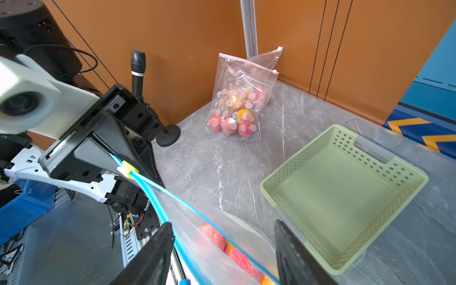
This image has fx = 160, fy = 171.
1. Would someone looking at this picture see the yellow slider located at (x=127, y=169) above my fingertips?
yep
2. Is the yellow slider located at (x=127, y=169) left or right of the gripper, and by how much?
8.1cm left
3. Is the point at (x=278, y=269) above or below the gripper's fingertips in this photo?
below
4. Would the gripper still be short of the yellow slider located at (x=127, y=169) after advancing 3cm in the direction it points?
yep
